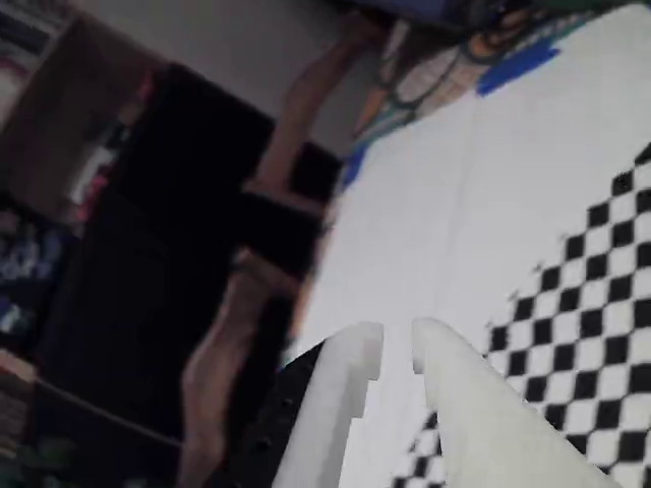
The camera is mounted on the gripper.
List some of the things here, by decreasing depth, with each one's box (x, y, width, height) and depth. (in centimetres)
colorful patterned cloth: [355, 12, 240, 135], 63.2 cm
blue tape: [476, 39, 84, 58], 49.5 cm
white paper sheet: [294, 5, 357, 482], 48.9 cm
black and white checkered paper: [393, 145, 258, 343], 30.6 cm

